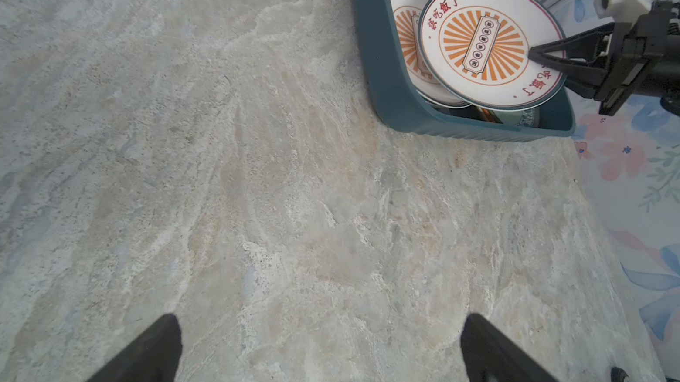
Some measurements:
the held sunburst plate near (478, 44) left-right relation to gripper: right
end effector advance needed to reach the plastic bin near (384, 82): 250mm
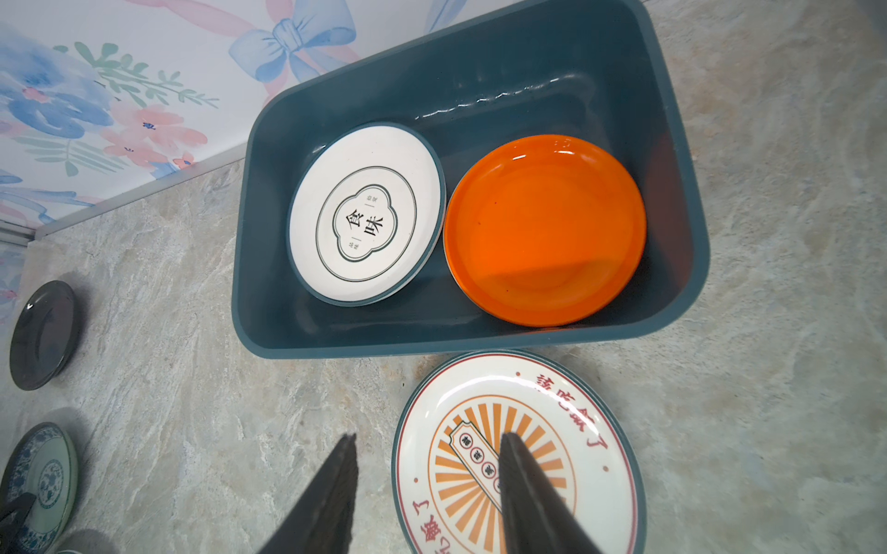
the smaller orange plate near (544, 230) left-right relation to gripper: right
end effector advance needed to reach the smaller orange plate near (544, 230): 183mm
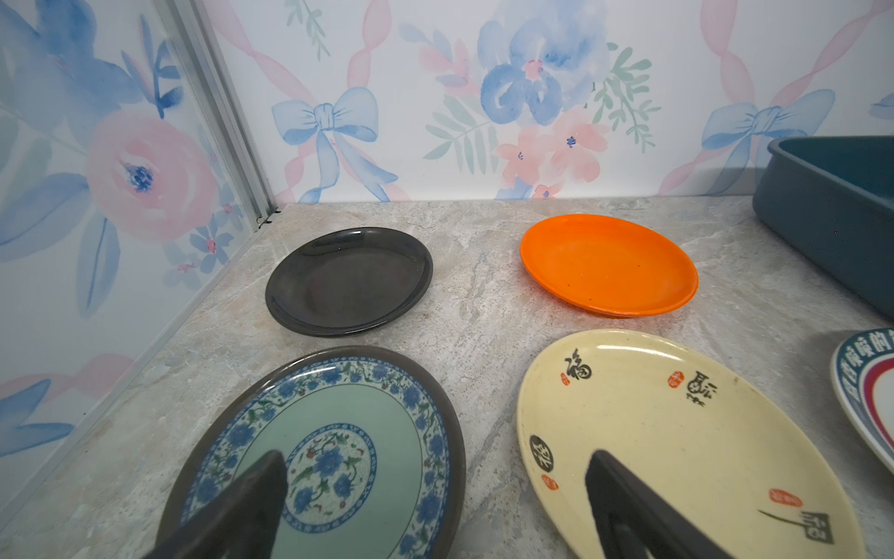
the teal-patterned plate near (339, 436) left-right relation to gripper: left
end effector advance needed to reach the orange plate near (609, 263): 224mm
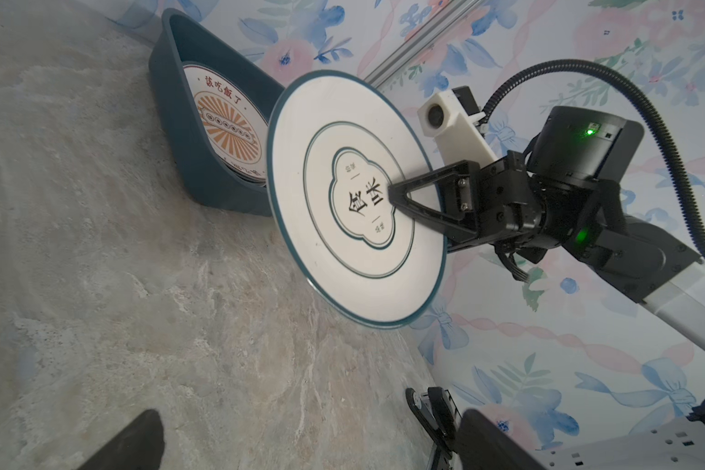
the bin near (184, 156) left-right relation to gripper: left
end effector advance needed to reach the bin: 291mm
